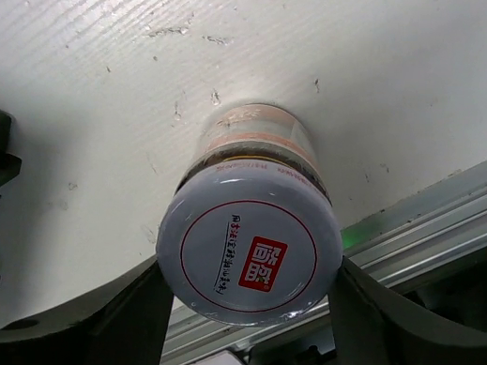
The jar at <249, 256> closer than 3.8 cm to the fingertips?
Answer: yes
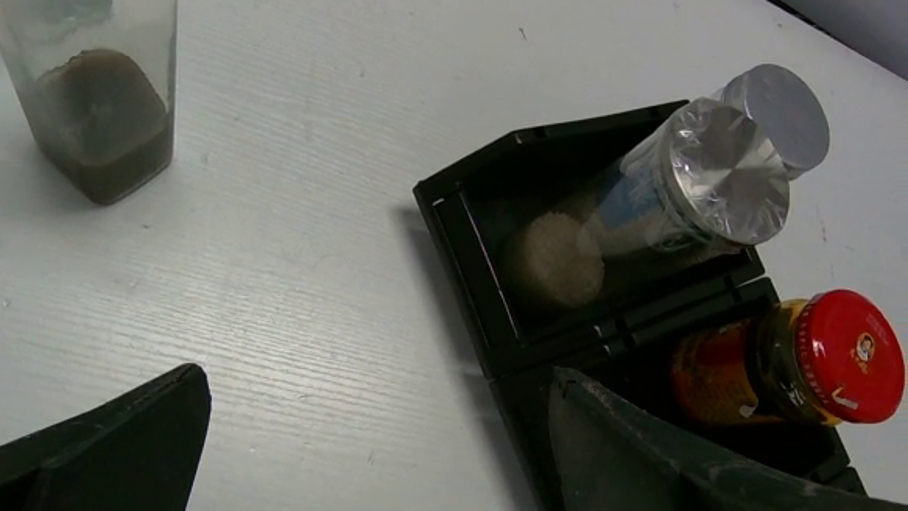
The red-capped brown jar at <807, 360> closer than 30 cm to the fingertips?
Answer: yes
